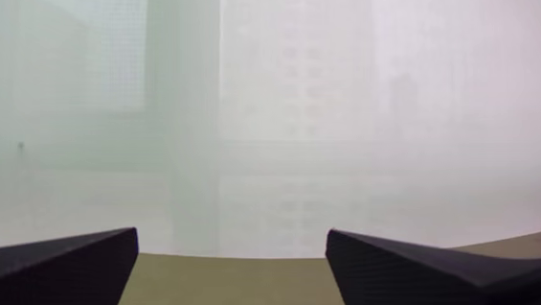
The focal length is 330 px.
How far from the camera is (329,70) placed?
555 mm

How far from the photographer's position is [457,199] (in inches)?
23.55

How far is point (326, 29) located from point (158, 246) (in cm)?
48.8

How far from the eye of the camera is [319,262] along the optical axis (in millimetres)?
549

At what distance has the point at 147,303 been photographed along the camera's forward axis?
0.387 m

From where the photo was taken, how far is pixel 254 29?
0.537 meters

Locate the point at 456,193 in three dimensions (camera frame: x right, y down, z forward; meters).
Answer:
(0.381, 0.082, 0.597)

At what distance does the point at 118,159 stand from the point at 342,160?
15.39 inches

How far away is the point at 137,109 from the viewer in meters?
0.531

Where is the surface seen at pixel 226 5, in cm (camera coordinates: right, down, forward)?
(-7.1, -25.4, 52.9)

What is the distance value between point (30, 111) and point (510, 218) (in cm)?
106.1

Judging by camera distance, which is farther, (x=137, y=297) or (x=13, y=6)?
(x=13, y=6)

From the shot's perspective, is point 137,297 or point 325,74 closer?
point 137,297

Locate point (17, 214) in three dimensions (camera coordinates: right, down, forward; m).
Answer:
(-0.514, 0.130, 0.526)

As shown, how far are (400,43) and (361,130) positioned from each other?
0.184 meters

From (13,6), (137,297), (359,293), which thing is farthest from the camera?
(13,6)

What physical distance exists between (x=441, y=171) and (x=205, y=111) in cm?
46.1

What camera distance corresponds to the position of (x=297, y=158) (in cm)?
56.2

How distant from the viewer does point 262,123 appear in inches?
21.74

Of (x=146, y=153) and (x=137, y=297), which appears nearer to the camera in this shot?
(x=137, y=297)

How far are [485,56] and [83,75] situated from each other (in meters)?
0.806

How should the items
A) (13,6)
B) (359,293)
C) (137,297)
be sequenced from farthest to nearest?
(13,6) > (137,297) > (359,293)

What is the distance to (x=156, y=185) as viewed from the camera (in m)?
0.544
